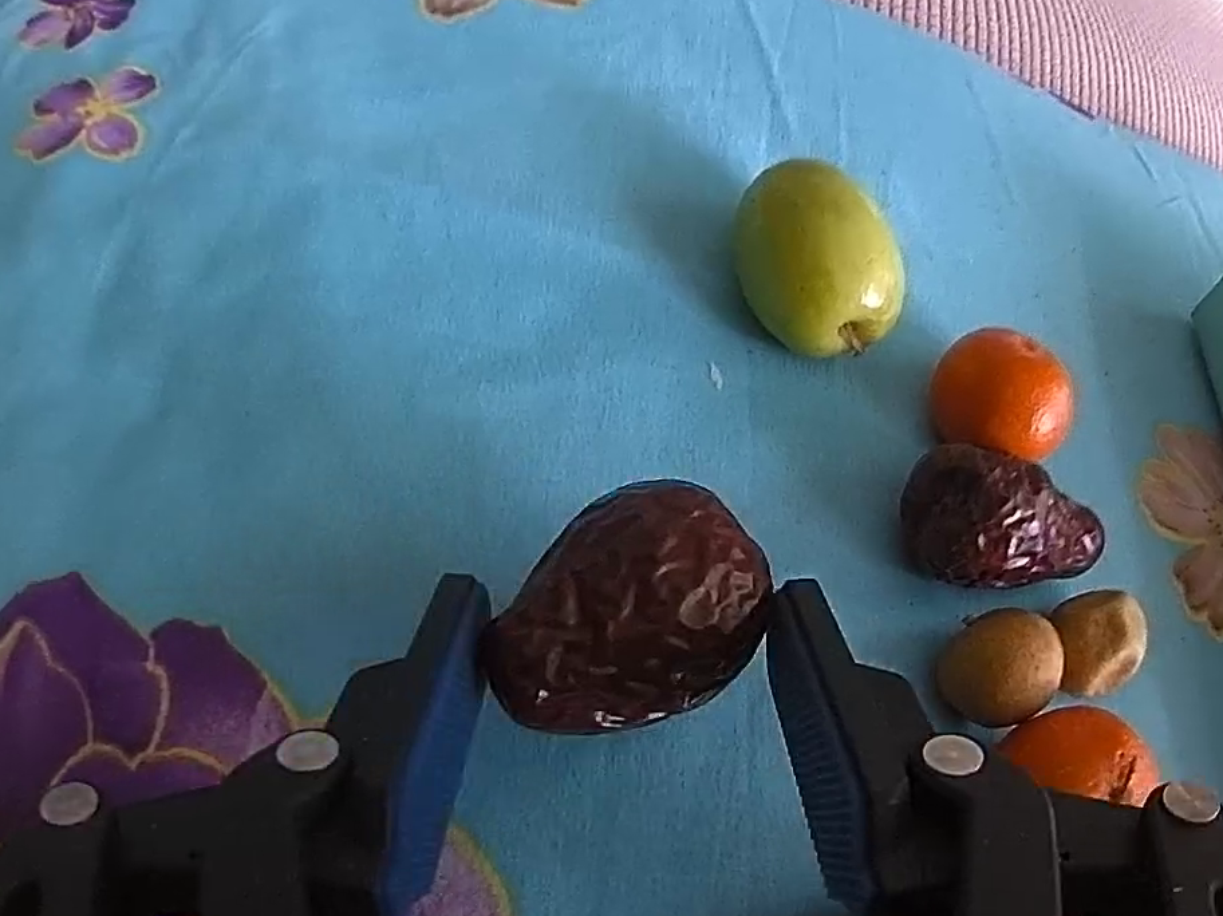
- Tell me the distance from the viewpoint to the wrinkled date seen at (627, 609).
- 0.109 metres.
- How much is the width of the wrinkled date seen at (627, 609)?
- 0.043 metres.
